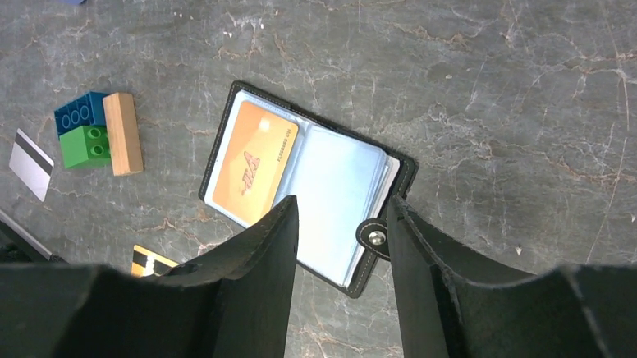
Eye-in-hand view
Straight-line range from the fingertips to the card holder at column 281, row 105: 13.3 centimeters.
